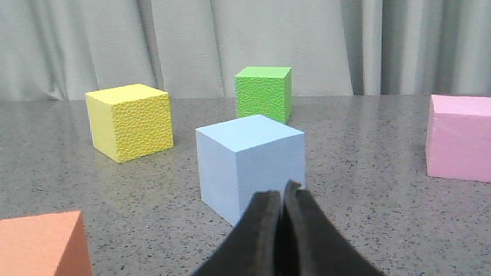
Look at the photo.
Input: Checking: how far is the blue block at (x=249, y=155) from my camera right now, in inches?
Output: Around 11.4 in
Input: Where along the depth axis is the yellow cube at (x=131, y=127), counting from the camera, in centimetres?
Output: Around 41.9 cm
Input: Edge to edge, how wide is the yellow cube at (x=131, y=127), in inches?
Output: Around 3.2 in
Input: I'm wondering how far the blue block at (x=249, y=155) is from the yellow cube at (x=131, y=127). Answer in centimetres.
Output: Around 17.9 cm
